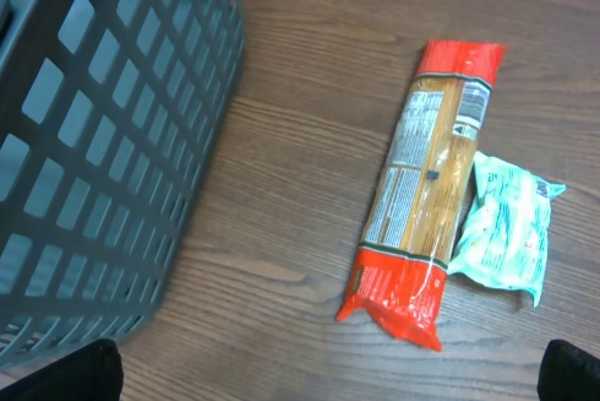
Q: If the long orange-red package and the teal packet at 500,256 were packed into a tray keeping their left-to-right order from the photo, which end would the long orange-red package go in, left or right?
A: left
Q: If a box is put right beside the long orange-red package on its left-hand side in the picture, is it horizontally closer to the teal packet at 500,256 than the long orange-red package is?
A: no
